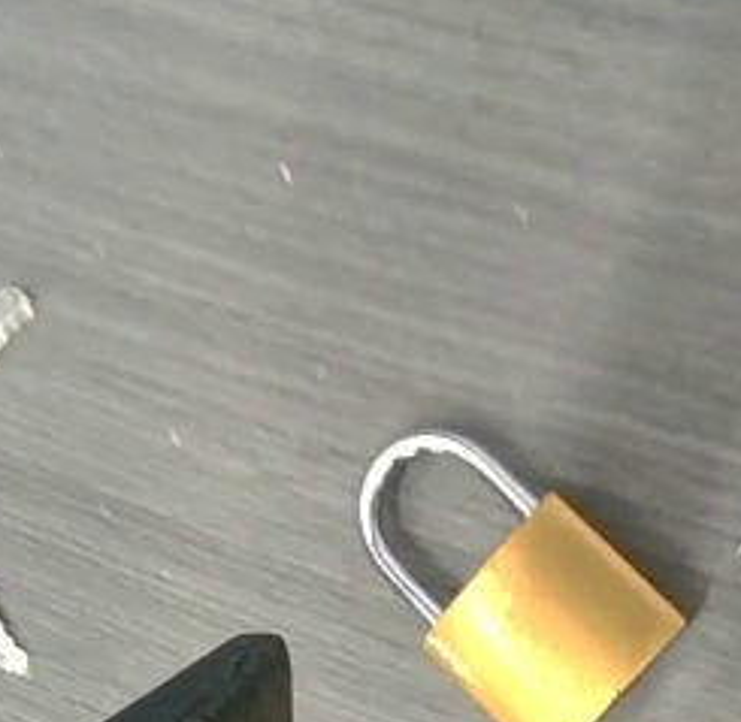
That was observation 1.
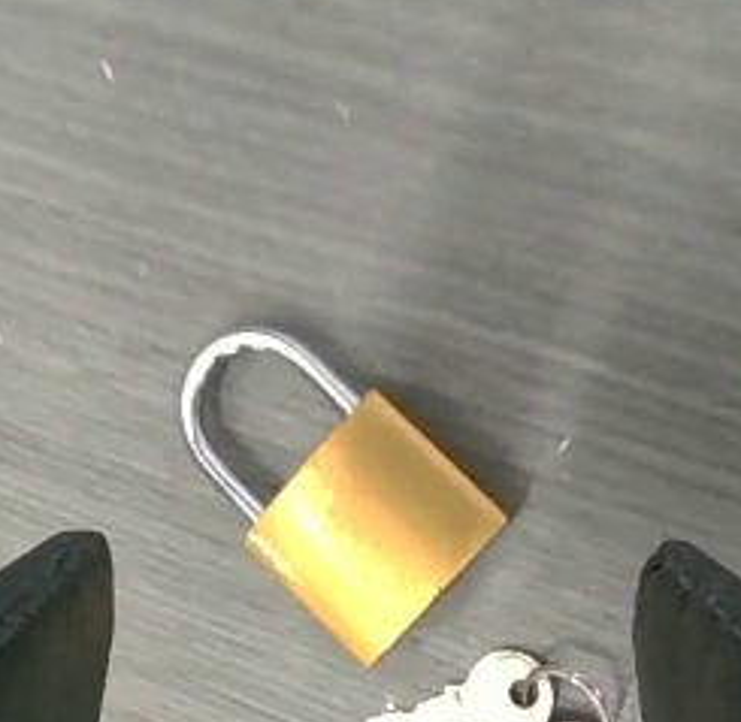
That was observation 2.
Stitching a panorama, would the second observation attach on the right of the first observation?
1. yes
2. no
1
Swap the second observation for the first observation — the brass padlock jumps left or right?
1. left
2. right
2
